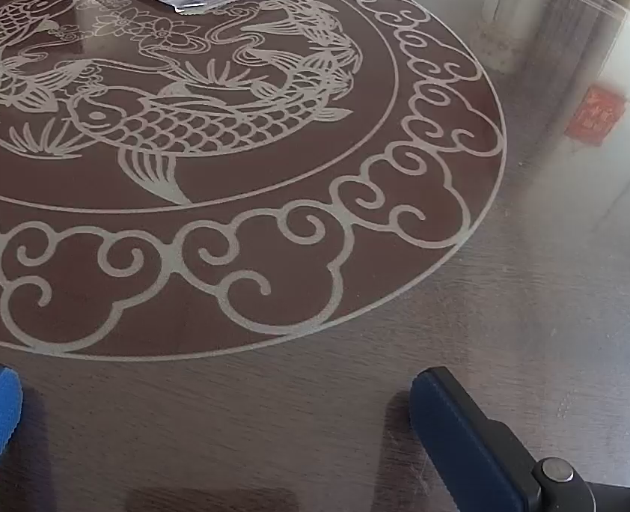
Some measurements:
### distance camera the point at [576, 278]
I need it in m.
About 0.160m from the camera.

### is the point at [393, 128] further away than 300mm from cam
No.

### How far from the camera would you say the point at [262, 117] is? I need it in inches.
I'd estimate 6.9in.

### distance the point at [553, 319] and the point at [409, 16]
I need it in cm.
Best guess: 19.9cm.

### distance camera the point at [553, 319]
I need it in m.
Somewhere near 0.147m.

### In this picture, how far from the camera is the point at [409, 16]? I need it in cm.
Roughly 25.4cm.

